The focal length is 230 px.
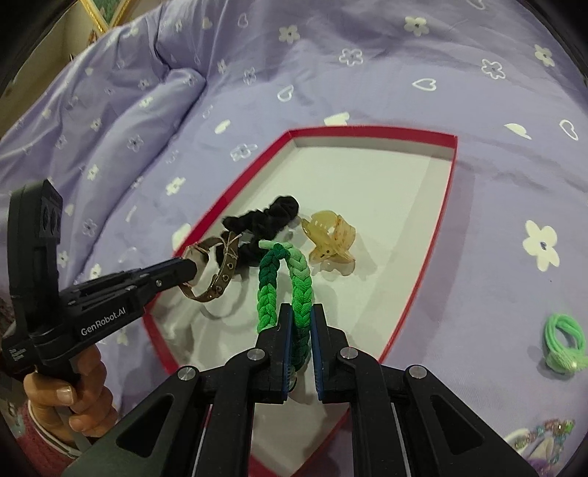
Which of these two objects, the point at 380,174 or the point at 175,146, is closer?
the point at 380,174

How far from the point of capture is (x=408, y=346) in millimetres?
111

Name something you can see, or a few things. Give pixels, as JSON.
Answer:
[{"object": "green braided hair band", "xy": [294, 279]}]

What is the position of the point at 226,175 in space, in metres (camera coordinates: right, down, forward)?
(-0.100, -0.105, 0.289)

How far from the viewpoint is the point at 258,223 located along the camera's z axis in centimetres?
18.7

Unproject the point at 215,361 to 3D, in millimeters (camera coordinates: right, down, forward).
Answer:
(-65, 86, 154)

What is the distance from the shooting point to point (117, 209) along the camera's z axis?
42.8 cm

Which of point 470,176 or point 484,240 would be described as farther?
point 470,176

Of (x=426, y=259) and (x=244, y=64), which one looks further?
(x=244, y=64)

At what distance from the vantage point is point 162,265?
0.154 metres

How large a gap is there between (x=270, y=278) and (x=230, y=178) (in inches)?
7.71

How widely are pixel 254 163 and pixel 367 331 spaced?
0.221 m

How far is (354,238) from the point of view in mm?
165

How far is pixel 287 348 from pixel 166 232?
274mm

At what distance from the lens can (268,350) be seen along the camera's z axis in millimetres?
80

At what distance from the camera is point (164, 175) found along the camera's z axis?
394 mm

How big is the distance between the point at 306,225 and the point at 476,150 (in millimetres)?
188

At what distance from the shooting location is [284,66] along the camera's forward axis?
33.2 centimetres
